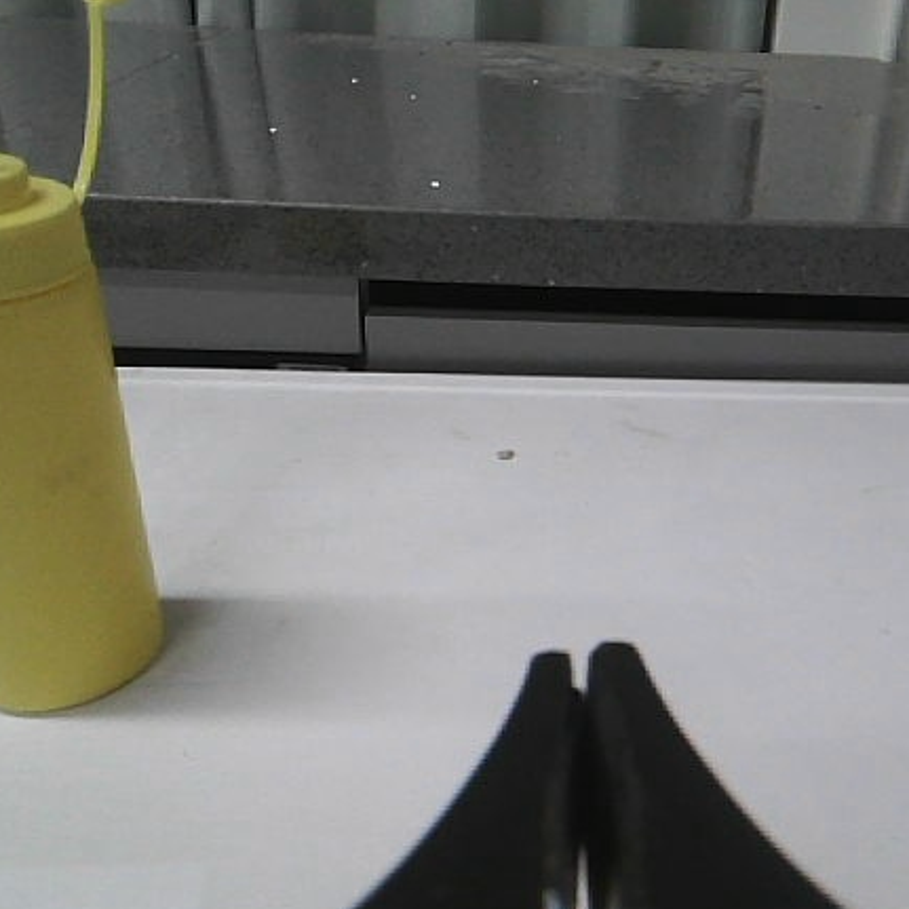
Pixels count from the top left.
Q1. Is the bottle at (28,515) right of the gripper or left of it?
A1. The answer is left.

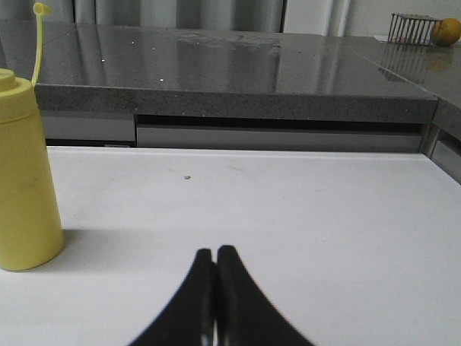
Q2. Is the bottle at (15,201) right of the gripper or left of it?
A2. The answer is left.

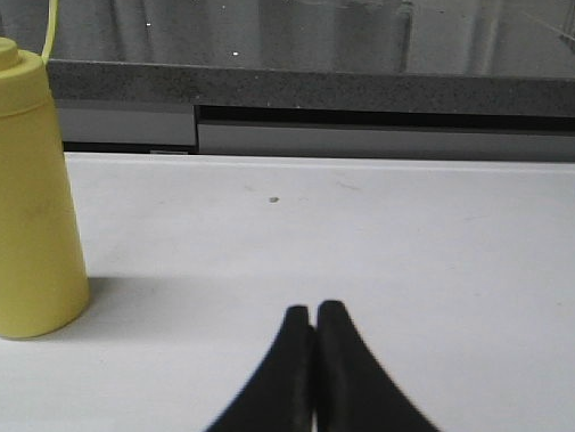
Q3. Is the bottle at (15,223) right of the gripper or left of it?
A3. The answer is left.

